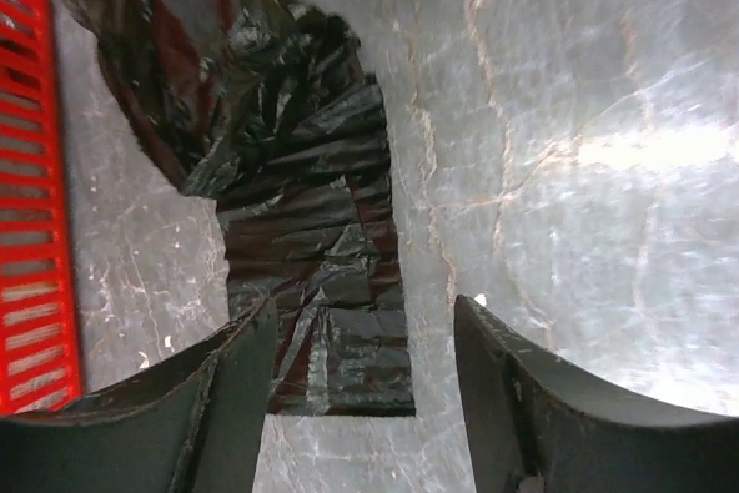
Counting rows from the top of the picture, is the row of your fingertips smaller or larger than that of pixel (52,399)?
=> smaller
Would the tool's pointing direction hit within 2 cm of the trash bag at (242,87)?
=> no
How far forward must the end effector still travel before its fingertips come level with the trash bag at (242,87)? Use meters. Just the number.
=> 0.12
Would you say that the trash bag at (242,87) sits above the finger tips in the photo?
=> yes
